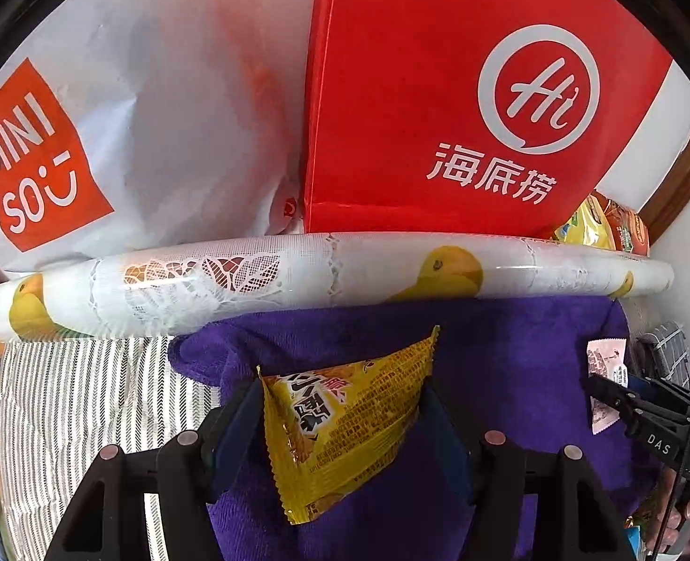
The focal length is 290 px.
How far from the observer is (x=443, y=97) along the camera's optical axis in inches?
4.30

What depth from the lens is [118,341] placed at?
0.482 feet

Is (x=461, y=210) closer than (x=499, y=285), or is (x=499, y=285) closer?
(x=499, y=285)

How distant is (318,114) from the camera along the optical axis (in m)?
0.115

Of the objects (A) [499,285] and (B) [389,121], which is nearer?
(B) [389,121]

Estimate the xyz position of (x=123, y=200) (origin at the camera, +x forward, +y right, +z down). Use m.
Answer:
(0.095, -0.095, -0.038)

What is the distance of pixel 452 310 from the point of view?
0.158 m

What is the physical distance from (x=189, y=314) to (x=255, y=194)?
8.0cm

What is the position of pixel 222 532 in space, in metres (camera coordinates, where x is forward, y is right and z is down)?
(0.078, -0.052, 0.103)

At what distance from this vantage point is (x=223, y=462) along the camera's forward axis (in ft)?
0.202

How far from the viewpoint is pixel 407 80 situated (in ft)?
0.335

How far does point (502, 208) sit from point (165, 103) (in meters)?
0.200

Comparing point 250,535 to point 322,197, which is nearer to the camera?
point 250,535

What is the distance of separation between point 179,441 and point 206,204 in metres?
0.111

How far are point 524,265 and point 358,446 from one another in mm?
137

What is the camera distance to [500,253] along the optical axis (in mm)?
146

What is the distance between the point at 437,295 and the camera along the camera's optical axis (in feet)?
0.471

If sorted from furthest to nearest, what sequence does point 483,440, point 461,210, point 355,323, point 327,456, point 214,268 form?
point 461,210
point 355,323
point 214,268
point 327,456
point 483,440

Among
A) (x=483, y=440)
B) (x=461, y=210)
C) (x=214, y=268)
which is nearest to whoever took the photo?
(x=483, y=440)

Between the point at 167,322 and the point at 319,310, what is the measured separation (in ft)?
0.252

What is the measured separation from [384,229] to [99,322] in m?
0.178

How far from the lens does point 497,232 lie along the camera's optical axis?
0.195 meters

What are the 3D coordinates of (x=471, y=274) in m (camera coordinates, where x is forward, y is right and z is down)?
(0.140, 0.065, -0.004)
